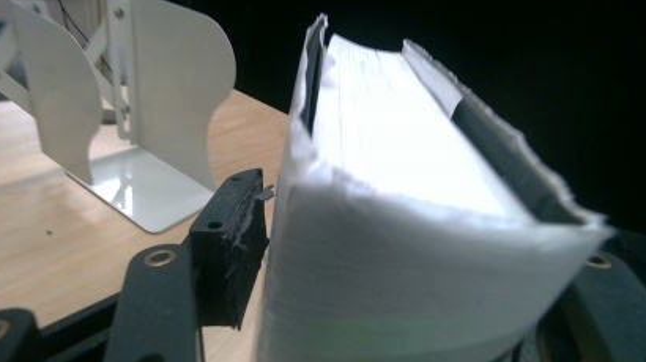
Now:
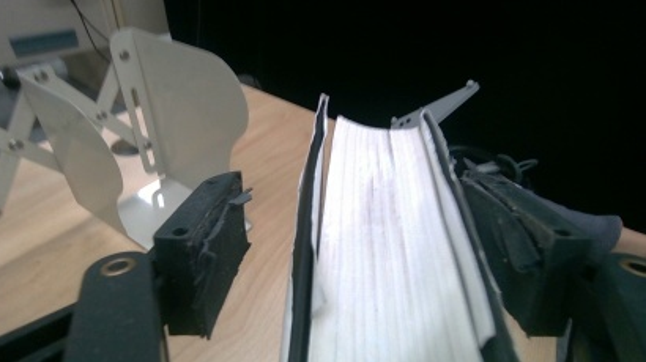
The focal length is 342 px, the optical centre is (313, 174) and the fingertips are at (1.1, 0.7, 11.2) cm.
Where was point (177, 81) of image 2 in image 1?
[168, 43]
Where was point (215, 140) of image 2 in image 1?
[195, 110]
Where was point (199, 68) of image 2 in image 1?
[194, 31]
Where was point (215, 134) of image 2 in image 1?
[196, 103]
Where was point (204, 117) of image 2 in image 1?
[189, 81]
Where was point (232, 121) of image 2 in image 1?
[217, 86]
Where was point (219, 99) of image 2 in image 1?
[208, 63]
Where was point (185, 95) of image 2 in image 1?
[174, 58]
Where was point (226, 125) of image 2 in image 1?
[209, 91]
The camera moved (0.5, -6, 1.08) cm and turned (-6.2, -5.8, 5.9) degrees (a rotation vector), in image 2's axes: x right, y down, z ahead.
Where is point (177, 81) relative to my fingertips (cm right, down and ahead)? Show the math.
Match in image 1: (168, 43)
Lens distortion: small
Corrected for the turn = (168, 43) rotated by (6.2, 5.8, -5.9) degrees = (187, 19)
Shift in y = 19 - 81 = -62 px
Pixels from centre = 19 - 174 = -155 px
Depth = (focal length * move down - pixels from centre * move ahead) / shift = (342 * (-6) - (-155) * 1.08) / (-62) = (-2052 - (-167.4)) / (-62) = -1884.6 / (-62) = 30.4 cm
Right of the camera: about -12.2 cm
Down from the camera: about -8.3 cm
From the fingertips = (right, down, depth) - fingertips = (-12.2, -8.3, 30.4) - (1.1, 0.7, 11.2) = (-13.3, -9.0, 19.2) cm
Would closing now pinch that exact spot? no
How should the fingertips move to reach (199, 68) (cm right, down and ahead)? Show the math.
Match in image 1: (194, 31)
Lens distortion: small
Corrected for the turn = (194, 31) rotated by (6.2, 5.8, -5.9) degrees = (211, 3)
Shift in y = 3 - 68 = -65 px
Pixels from centre = 3 - 174 = -171 px
Depth = (focal length * move down - pixels from centre * move ahead) / shift = (342 * (-6) - (-171) * 1.08) / (-65) = (-2052 - (-184.68)) / (-65) = -1867.32 / (-65) = 28.7 cm
Right of the camera = (x - centre x) * depth / focal length = (199 - 313) * 28.7 / 342 = -9.6 cm
Down from the camera = (y - centre y) * depth / focal length = (68 - 174) * 28.7 / 342 = -8.9 cm
From the fingertips = (right, down, depth) - fingertips = (-9.6, -8.9, 28.7) - (1.1, 0.7, 11.2) = (-10.7, -9.6, 17.5) cm
Would closing now pinch that exact spot? no
